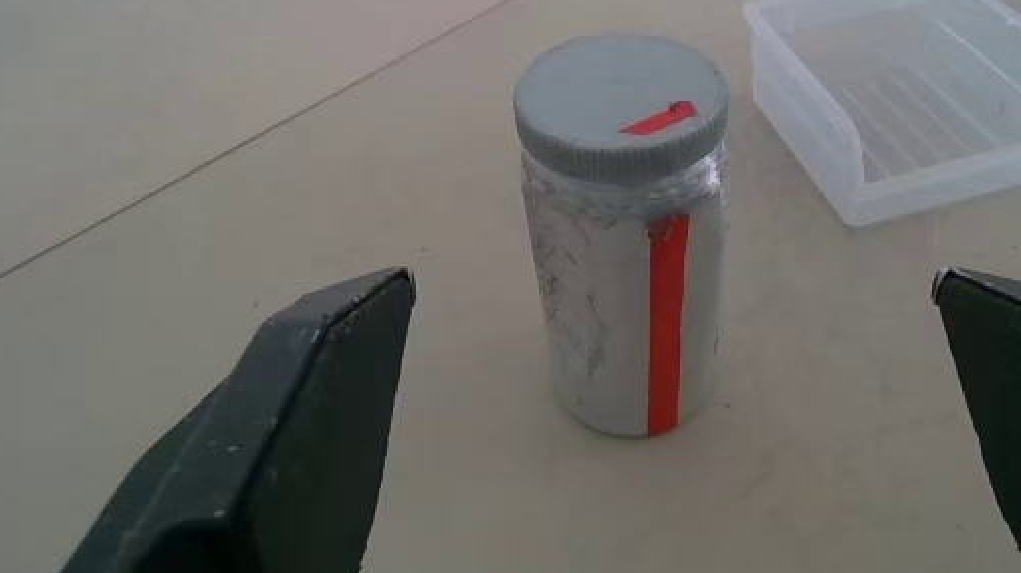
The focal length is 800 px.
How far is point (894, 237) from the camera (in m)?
0.281
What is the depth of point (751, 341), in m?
0.254
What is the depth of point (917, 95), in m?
0.339
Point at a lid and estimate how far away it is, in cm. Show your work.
Position in the image: (626, 109)
Edges: (515, 108), (727, 108)
Span in pixels = 727 - 515 = 212 px
Actual span ~ 4.6 cm
Depth = focal length * actual span / span in pixels = 800 * 4.6 / 212 = 17.4 cm
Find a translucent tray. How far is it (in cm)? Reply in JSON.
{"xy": [913, 93], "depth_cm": 34.0}
